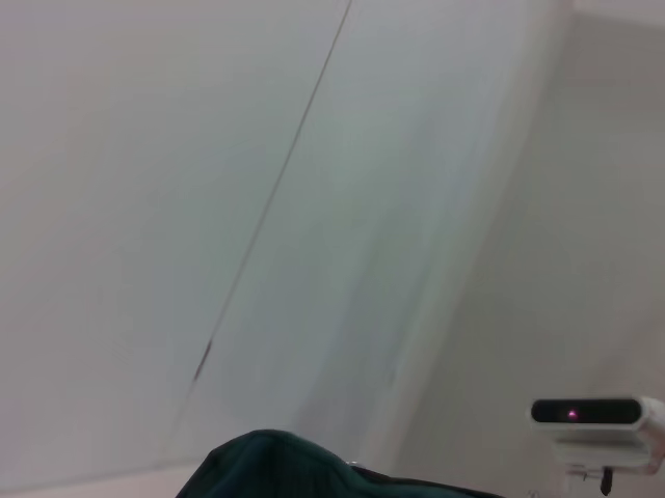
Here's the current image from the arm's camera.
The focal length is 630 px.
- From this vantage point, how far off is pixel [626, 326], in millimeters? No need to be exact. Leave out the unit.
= 1502
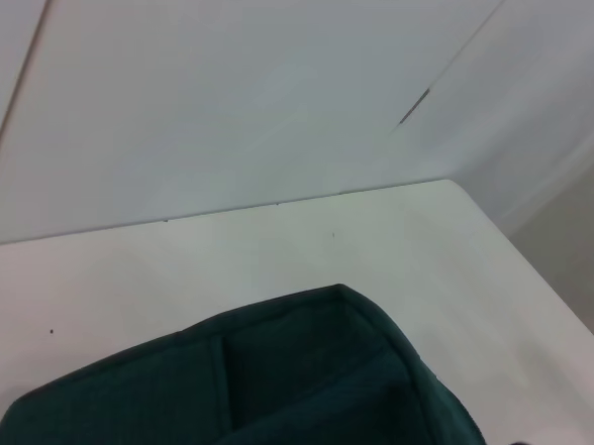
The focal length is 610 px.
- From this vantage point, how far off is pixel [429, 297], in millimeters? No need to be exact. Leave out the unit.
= 626
